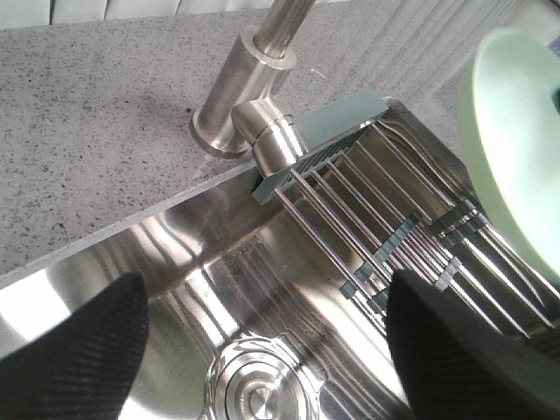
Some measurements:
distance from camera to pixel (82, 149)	29.6 centimetres
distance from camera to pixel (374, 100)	52.3 centimetres
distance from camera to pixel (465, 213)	50.8 centimetres
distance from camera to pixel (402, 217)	54.2 centimetres
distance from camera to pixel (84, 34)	36.0 centimetres
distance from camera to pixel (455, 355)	8.3 centimetres
